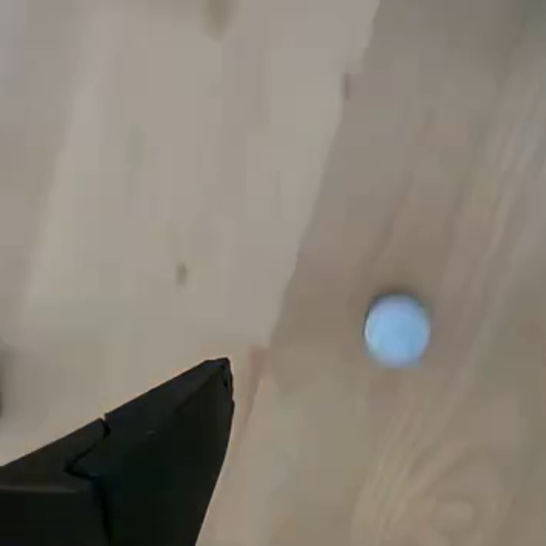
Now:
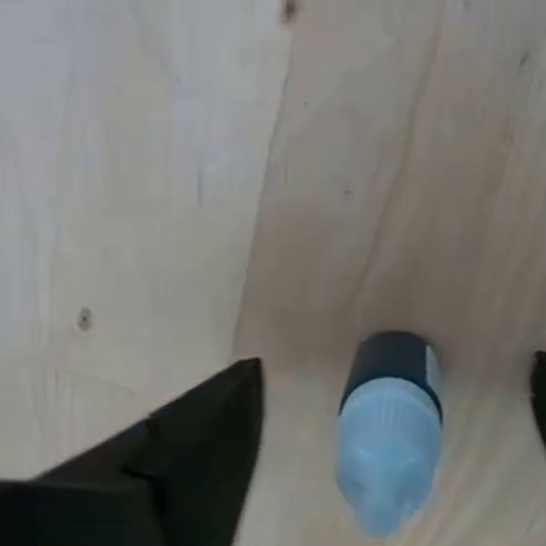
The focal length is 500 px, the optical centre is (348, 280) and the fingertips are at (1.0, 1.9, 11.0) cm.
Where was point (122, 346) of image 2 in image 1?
[205, 295]
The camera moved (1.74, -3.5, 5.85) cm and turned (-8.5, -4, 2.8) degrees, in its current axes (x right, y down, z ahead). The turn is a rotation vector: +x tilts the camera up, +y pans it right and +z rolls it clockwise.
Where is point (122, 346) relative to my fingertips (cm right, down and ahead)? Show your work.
Match in image 1: (205, 295)
Lens distortion: small
With the camera's turn undone = (205, 295) rotated by (8.5, 4, -2.8) degrees = (241, 227)
Shift in x = 241 - 122 = 119 px
Pixels from centre = 241 - 348 = -107 px
Depth = (focal length * move right - pixels from centre * move ahead) / shift = (500 * 1.74 - (-107) * 5.85) / 119 = (870 - (-625.95)) / 119 = 1495.95 / 119 = 12.6 cm
Right of the camera = (x - centre x) * depth / focal length = (122 - 348) * 12.6 / 500 = -5.7 cm
Down from the camera = (y - centre y) * depth / focal length = (346 - 280) * 12.6 / 500 = 1.7 cm
Offset = (right, down, depth) - fingertips = (-5.7, 1.7, 12.6) - (1.0, 1.9, 11.0) = (-6.7, -0.2, 1.6) cm
Between the fingers? no
